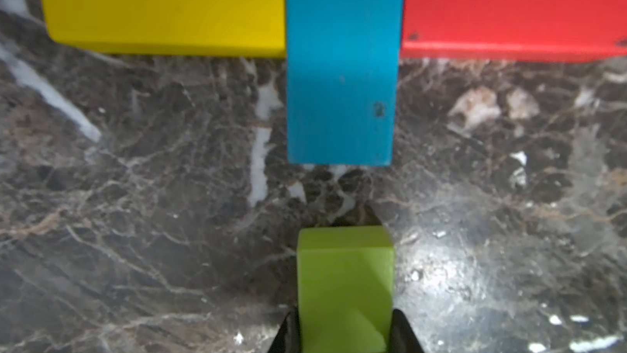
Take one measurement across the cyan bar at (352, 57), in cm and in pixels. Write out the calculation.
Physical span ≈ 2.9 cm
Edge pixels: (286, 57), (398, 57)
Span in the image = 398 − 286 = 112 px
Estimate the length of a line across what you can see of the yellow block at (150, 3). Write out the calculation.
Physical span ≈ 6.1 cm
Edge pixels: (42, 3), (285, 3)
Span in the image = 285 − 42 = 243 px
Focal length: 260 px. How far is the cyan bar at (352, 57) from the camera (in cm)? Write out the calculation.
Depth = focal length × physical span / span in the image = 260 × 2.9 / 112 = 6.7 cm
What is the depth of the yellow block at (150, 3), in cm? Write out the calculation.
Depth = focal length × physical span / span in the image = 260 × 6.1 / 243 = 6.5 cm
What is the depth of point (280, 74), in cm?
8.2
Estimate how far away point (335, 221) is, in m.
0.092
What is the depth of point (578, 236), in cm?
9.4
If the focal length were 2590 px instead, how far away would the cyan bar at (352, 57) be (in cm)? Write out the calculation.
Depth = focal length × physical span / span in the image = 2590 × 2.9 / 112 = 67.1 cm
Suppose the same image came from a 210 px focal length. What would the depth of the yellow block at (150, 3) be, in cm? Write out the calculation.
Depth = focal length × physical span / span in the image = 210 × 6.1 / 243 = 5.3 cm
